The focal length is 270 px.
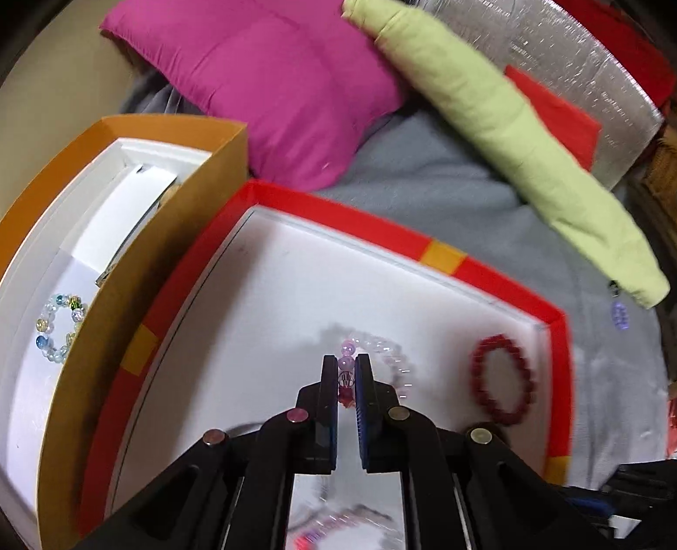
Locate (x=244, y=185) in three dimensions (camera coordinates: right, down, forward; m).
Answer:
(-0.061, -0.058, 0.160)

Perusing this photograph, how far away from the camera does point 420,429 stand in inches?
2.67

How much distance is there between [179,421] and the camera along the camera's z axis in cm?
10.5

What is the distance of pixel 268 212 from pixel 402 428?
160mm

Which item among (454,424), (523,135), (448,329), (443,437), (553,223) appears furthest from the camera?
(553,223)

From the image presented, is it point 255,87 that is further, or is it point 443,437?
point 255,87

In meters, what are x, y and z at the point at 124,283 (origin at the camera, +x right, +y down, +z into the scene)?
(-0.100, 0.002, 0.096)

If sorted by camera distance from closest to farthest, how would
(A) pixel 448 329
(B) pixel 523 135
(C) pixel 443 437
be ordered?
(C) pixel 443 437, (A) pixel 448 329, (B) pixel 523 135

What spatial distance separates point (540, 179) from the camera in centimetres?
26.7

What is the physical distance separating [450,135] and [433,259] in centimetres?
25.0

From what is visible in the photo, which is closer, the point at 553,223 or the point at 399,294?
the point at 399,294

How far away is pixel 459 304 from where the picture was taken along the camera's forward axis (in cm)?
17.3

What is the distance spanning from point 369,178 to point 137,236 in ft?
0.620

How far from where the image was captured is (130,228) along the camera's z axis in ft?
0.503

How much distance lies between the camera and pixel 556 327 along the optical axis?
0.162 meters

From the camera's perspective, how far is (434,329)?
0.519ft

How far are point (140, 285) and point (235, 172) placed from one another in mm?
102

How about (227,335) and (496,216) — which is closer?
(227,335)

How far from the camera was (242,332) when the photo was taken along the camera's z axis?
13.8 centimetres

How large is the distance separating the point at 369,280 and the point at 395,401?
0.095 metres

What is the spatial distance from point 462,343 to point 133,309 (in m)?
0.192

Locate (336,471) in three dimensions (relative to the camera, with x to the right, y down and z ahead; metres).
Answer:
(-0.001, 0.095, 0.105)

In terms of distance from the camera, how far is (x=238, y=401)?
117mm
